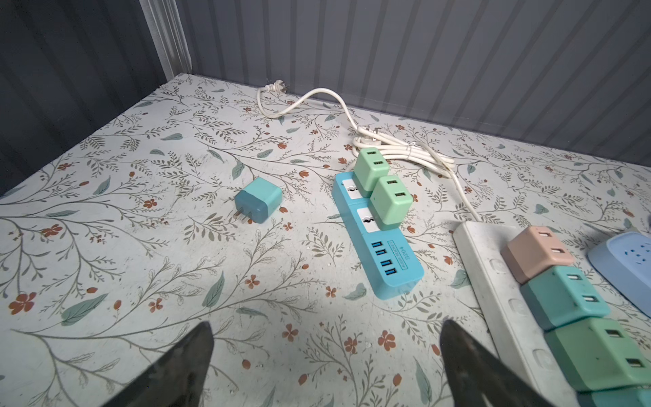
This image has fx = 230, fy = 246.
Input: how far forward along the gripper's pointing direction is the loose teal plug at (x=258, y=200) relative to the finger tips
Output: Roughly 0.187 metres ahead of the tips.
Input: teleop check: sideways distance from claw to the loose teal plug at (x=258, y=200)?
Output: Around 0.078 metres left.
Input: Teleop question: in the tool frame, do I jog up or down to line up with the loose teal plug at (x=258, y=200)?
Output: In the gripper's frame, pointing straight at the loose teal plug at (x=258, y=200) requires the gripper to move down.
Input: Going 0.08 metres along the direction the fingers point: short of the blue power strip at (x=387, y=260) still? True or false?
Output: true
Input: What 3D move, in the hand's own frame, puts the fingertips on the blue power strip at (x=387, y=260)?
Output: Go 0.068 metres right, 0.072 metres down and 0.130 metres forward.
